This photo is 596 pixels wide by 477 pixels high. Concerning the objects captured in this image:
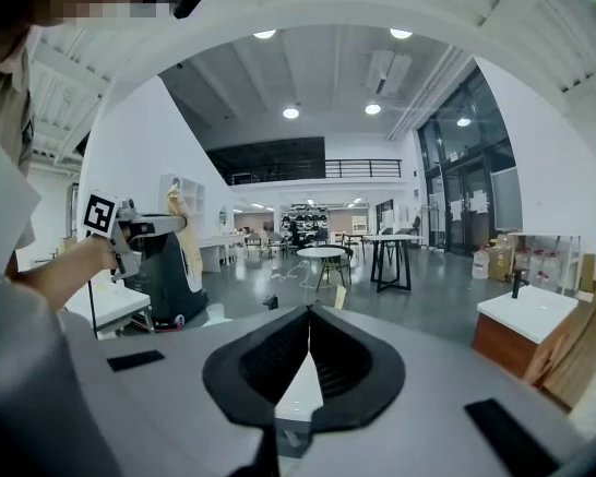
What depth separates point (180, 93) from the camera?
4295mm

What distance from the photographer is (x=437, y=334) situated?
3.511ft

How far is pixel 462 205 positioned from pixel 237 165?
30.294 ft

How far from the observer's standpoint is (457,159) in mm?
2978

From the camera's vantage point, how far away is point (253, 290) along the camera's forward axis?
247.2 cm

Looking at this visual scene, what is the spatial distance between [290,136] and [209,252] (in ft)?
18.921

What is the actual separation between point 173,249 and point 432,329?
257.2 centimetres

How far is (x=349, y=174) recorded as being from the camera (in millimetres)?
6386

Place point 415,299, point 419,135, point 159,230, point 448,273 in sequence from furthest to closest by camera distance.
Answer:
1. point 419,135
2. point 448,273
3. point 415,299
4. point 159,230

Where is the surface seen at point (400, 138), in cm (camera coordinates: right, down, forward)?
(438.6, -431.8, 557.6)

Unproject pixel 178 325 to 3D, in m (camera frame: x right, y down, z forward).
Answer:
(-1.123, 0.829, 1.289)

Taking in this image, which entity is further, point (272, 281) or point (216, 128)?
point (216, 128)

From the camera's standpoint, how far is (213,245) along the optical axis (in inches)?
129.67

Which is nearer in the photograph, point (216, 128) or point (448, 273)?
point (448, 273)

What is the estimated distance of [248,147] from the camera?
722.4 cm

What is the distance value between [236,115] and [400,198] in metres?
8.305

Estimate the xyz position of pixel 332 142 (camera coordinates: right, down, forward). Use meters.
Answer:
(1.469, -4.205, 6.391)

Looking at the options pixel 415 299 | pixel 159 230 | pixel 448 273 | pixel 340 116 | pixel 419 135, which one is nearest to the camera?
pixel 159 230

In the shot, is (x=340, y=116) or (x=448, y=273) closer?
(x=448, y=273)

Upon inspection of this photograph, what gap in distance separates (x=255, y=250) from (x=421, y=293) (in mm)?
5455

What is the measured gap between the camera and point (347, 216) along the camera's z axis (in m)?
7.990

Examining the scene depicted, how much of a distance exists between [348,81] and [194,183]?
600.2 centimetres

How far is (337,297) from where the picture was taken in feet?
2.094
